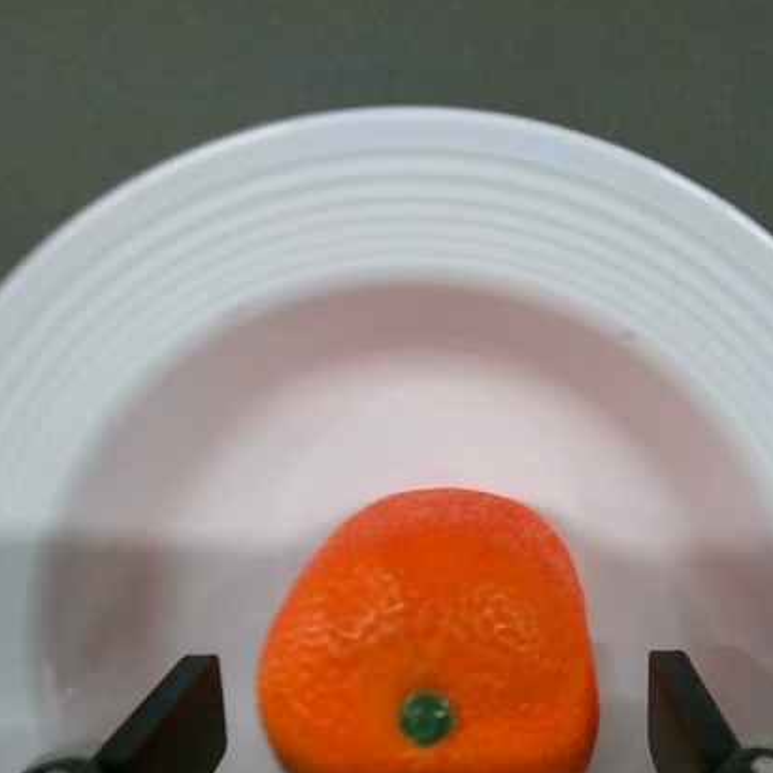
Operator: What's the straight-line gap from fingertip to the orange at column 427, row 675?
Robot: 47mm
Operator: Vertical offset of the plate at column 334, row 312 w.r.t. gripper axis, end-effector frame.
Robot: 87mm up
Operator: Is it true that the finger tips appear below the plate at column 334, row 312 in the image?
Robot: yes
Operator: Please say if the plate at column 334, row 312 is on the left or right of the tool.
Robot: left
